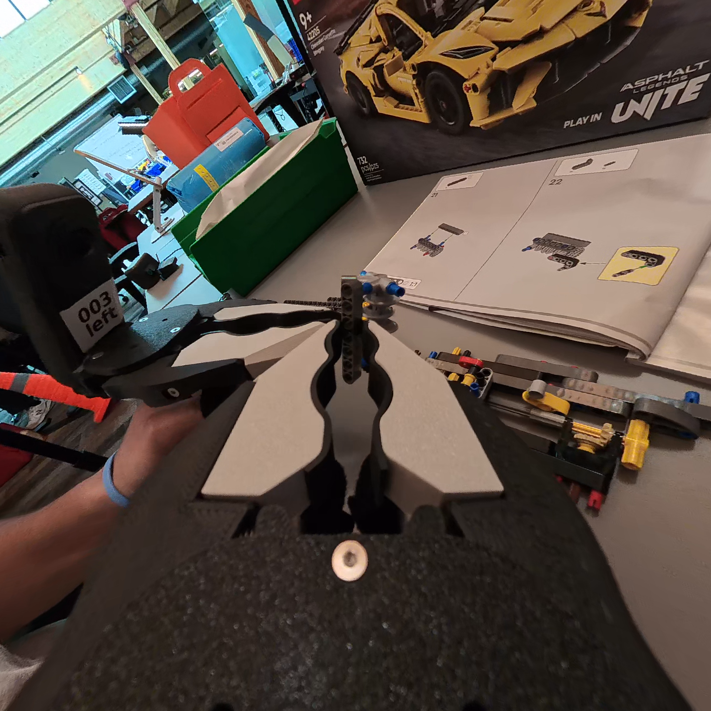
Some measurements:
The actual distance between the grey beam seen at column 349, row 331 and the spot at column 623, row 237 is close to 206 millimeters.
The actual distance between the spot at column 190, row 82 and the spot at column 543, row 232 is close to 1394 millimeters.
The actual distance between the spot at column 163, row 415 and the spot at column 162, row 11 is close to 7717 millimeters.
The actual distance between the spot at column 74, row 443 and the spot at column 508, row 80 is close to 2847 millimeters.
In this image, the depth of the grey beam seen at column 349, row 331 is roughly 145 millimeters.
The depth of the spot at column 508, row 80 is 293 millimeters.
